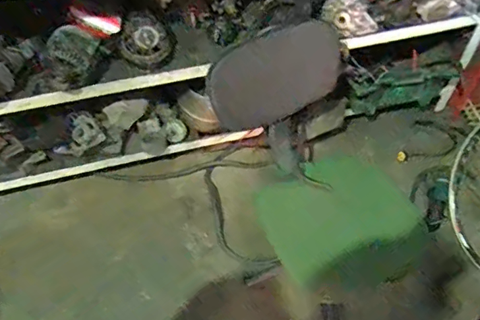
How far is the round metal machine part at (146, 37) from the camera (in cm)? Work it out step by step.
Edges: (144, 11), (144, 70)
Real span ≈ 15.8 cm
Span in the image = 70 - 11 = 59 px
Focal length ≈ 470 px
Distance = focal length · real span / span in the image = 470 · 15.8 / 59 = 125.9 cm
